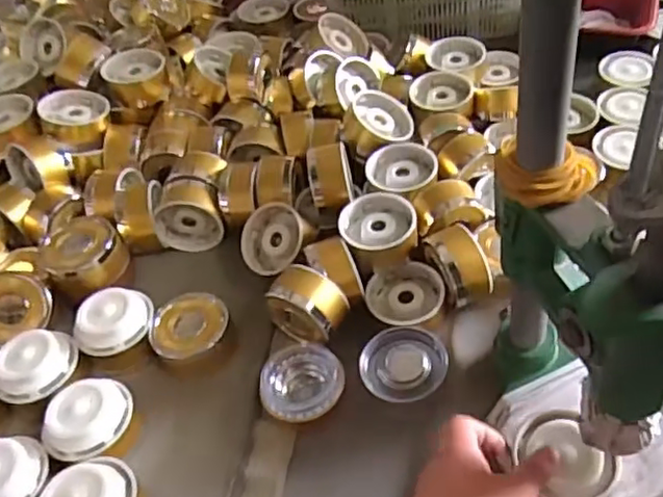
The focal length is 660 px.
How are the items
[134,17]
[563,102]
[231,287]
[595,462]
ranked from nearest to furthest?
[563,102], [595,462], [231,287], [134,17]

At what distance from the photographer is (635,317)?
1.005 ft

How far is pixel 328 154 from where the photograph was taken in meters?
0.62

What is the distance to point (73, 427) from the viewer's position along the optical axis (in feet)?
1.74

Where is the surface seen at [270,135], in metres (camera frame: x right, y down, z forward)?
(-0.066, -0.123, 0.727)

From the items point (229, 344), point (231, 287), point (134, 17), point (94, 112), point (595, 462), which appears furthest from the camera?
point (134, 17)

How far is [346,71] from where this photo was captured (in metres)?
0.73

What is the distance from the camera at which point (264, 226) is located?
0.66m

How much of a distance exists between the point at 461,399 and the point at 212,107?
0.46 m

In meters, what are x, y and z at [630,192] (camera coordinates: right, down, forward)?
(0.114, -0.021, 0.242)

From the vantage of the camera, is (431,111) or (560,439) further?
(431,111)

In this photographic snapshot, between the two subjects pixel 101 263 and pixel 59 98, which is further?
pixel 59 98

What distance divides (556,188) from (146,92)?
1.865 feet

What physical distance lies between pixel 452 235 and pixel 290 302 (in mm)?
164

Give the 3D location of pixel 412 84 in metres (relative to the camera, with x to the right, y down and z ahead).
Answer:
(0.091, -0.184, 0.731)

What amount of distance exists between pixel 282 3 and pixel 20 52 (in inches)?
13.25

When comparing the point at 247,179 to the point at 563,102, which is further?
the point at 247,179

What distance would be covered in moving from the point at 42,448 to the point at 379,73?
497 millimetres

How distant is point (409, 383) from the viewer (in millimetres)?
525

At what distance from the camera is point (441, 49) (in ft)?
2.54

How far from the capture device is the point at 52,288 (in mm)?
635

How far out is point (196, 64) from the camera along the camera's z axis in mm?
775

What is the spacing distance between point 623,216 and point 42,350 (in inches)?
19.50
